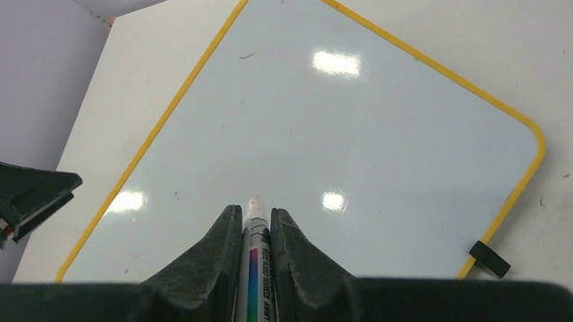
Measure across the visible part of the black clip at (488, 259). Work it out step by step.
Physical span ≈ 3.2 cm
Endpoints: (472, 246), (504, 273)
Apparent span = √((504 - 472)² + (273 - 246)²) = 42 px
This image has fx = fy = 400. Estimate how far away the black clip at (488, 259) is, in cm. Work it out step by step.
Distance from the camera = focal length · physical span / apparent span = 400 · 3.2 / 42 = 30.5 cm
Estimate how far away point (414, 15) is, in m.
0.463
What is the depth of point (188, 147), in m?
0.337
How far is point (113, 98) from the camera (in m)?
0.753
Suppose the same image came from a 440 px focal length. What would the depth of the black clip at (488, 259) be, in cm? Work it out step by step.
Distance from the camera = focal length · physical span / apparent span = 440 · 3.2 / 42 = 33.5 cm
